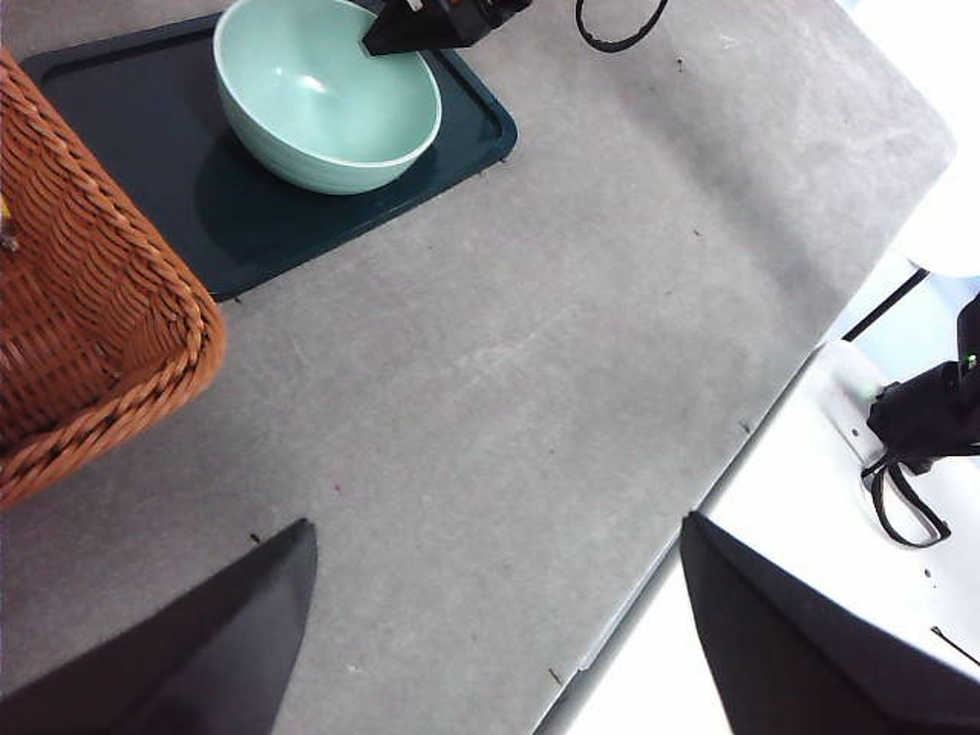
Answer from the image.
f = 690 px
<question>Quick one: depth of the wicker basket at column 111, row 329? In inches, please. Roughly is fine. Number only.</question>
<answer>12</answer>
<question>Which way is the wicker basket at column 111, row 329 from the gripper, left or right?</question>
<answer>left</answer>
